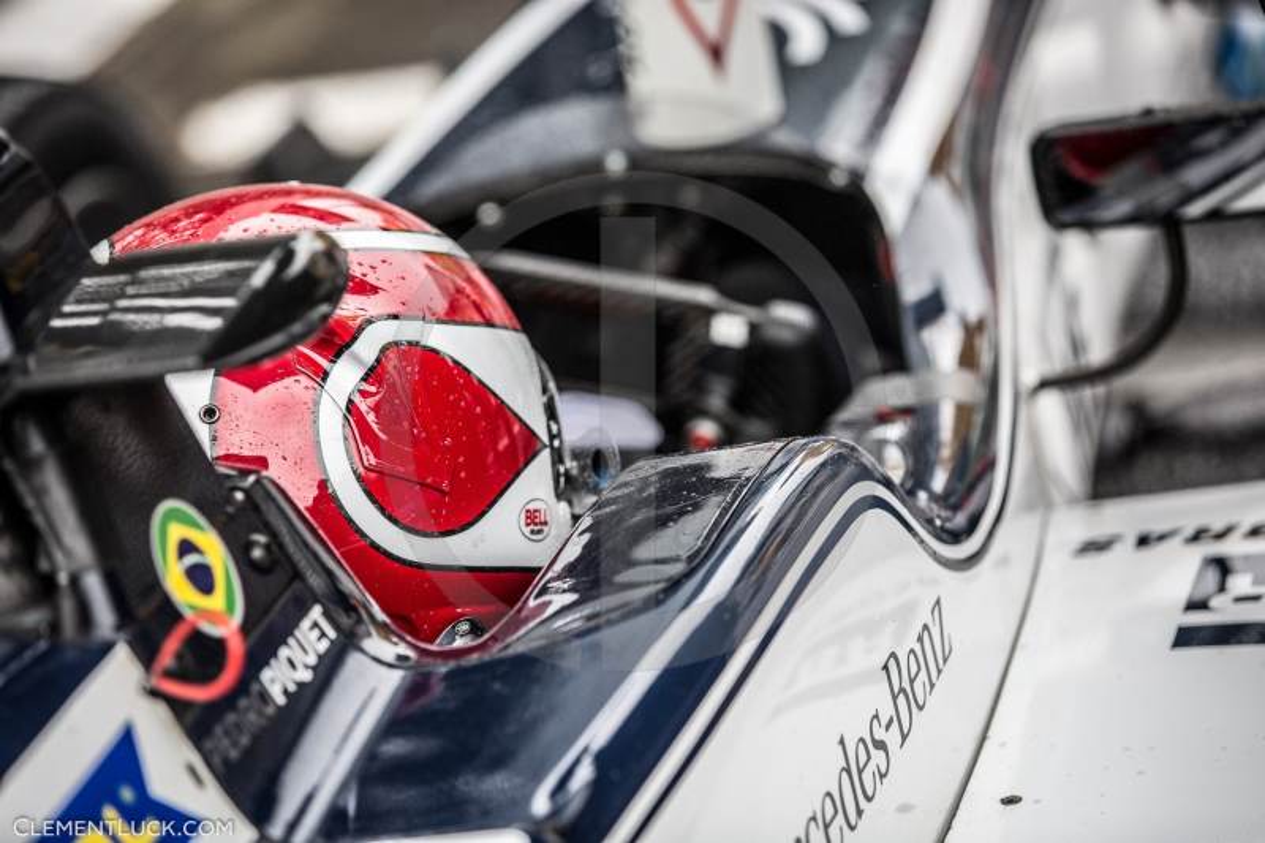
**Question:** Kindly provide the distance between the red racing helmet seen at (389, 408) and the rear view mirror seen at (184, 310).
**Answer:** About 32 centimetres apart.

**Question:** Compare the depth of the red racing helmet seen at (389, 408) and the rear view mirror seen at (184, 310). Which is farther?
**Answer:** The red racing helmet lies farther out.

